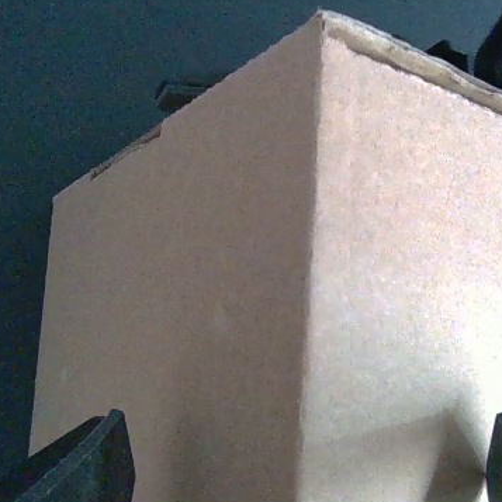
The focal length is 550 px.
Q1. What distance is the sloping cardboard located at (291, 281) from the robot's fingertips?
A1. 31 mm

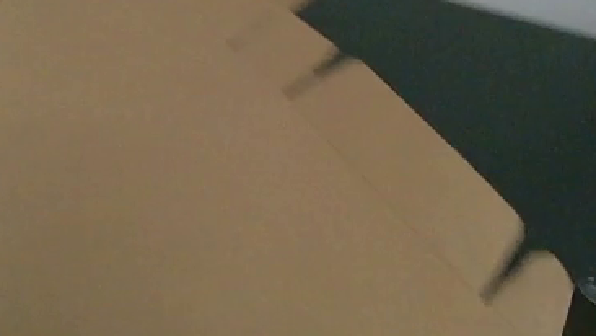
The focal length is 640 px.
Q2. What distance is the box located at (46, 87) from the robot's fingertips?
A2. 299 mm

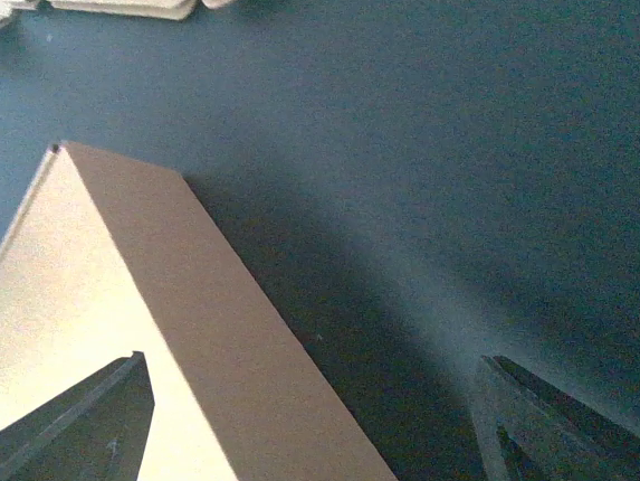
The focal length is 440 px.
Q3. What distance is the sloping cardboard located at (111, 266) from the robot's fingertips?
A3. 79 mm

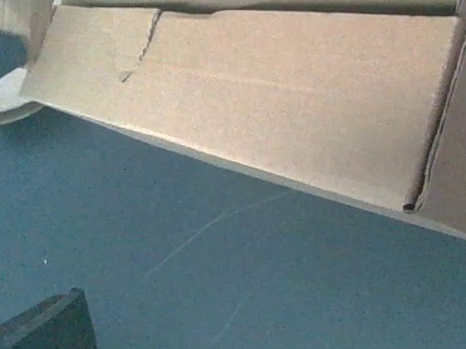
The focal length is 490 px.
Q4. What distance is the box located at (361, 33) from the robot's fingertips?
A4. 92 mm

